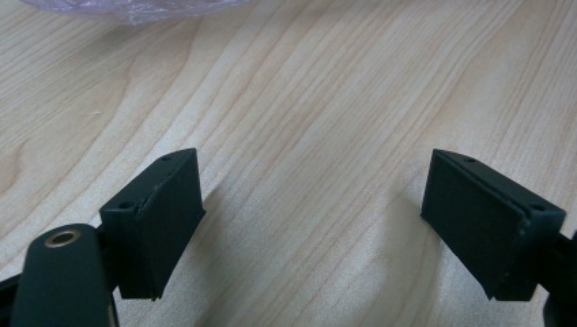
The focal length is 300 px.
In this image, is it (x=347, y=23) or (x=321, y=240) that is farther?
(x=347, y=23)

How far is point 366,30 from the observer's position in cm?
14.6

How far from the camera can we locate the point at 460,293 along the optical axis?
93 millimetres

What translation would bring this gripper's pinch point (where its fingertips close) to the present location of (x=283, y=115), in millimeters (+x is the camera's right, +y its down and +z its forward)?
(-12, -22, 12)

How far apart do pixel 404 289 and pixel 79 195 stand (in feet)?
0.39

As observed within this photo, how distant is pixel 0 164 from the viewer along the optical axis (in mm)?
112

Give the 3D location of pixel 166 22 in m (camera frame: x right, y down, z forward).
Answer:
(-0.061, -0.071, 0.148)

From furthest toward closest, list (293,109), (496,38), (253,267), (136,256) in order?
(496,38) → (293,109) → (253,267) → (136,256)

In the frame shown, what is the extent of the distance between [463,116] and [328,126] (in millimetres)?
57

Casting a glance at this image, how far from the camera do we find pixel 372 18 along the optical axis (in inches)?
5.95

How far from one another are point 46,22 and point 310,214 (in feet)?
0.54

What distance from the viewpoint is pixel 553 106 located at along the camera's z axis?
126 mm

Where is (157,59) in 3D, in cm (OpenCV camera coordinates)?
(-6.1, -4.9, 13.7)

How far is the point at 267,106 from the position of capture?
12.5 centimetres

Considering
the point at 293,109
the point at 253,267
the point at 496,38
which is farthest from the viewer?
the point at 496,38

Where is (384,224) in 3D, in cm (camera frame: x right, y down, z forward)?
(3.3, 2.1, 10.3)

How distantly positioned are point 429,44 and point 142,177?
0.14 m

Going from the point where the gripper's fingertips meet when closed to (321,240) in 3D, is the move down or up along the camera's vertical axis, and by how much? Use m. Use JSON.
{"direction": "down", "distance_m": 0.024}

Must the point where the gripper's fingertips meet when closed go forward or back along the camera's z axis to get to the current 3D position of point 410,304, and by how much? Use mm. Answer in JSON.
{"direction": "back", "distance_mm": 20}

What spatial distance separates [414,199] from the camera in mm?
107

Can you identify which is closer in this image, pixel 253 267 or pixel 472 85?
pixel 253 267

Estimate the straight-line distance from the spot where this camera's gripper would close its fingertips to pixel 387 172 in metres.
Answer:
0.03

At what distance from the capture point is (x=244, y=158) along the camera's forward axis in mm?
114

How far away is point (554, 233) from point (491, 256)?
13mm

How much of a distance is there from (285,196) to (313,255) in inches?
0.90

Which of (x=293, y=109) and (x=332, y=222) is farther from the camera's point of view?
(x=293, y=109)

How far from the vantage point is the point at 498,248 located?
6.6 cm
